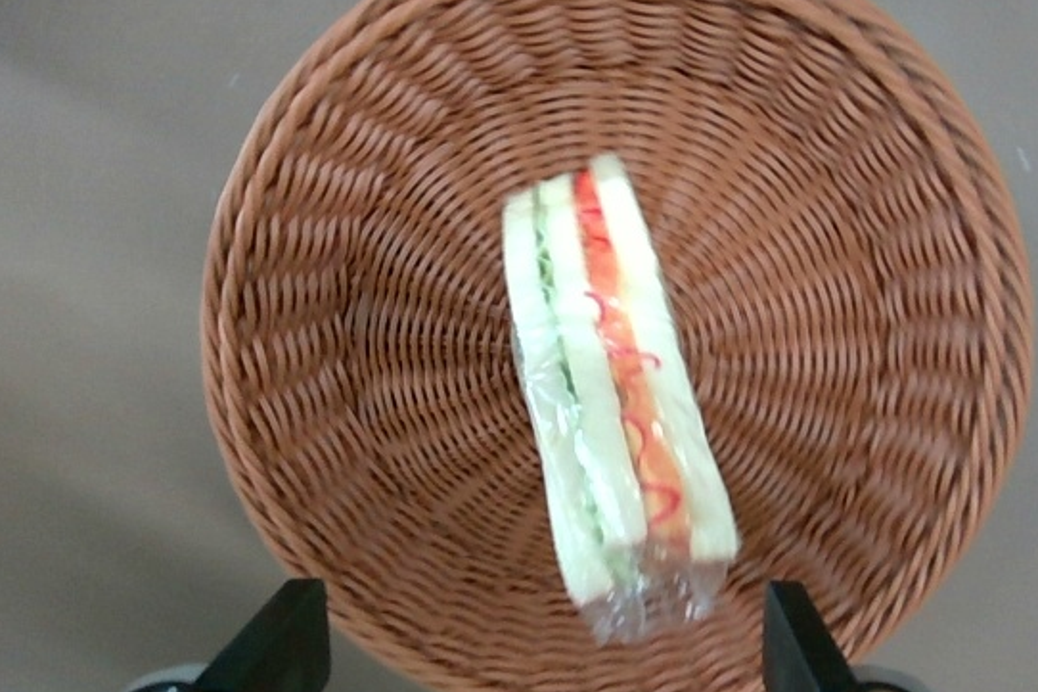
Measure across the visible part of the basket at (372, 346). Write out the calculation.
Real size ~ 28.7 cm
Edge pixels: (342, 17), (893, 630)
Size in pixels = sqrt((893 - 342)**2 + (630 - 17)**2) = 824 px
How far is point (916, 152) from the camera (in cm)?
25.0
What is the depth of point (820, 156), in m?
0.278
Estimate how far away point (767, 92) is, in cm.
27.1
